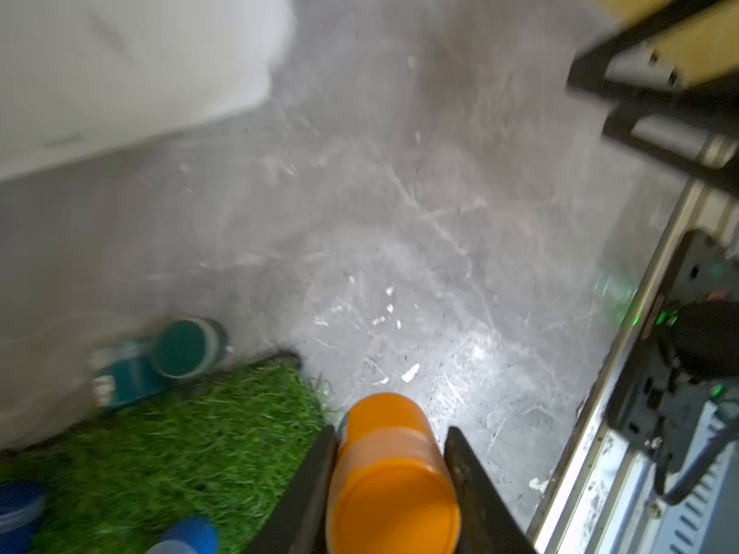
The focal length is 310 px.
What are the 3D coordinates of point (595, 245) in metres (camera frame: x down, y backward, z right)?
(-0.028, -0.277, 0.212)

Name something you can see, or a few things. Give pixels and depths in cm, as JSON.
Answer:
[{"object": "orange can", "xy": [390, 484], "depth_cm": 6.8}]

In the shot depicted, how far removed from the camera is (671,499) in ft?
0.719

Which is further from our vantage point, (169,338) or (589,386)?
(589,386)

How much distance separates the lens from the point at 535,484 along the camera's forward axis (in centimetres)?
24.2

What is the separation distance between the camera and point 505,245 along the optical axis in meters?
0.267

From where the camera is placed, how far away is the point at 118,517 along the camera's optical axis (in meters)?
0.203

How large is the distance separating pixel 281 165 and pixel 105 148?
12.8 centimetres

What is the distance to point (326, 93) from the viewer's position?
0.267m

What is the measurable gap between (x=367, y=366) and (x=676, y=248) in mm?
313

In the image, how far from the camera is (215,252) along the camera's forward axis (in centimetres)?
24.0

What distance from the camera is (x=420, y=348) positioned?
24.7 cm

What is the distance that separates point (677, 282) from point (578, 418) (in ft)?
0.488

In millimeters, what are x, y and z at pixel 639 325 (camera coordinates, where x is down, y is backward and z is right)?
(41, -267, 243)

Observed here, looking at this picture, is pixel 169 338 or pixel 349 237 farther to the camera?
pixel 349 237

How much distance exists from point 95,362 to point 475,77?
1.217 ft

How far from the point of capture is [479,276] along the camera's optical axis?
10.25 inches

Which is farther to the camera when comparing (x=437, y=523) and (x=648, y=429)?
(x=648, y=429)
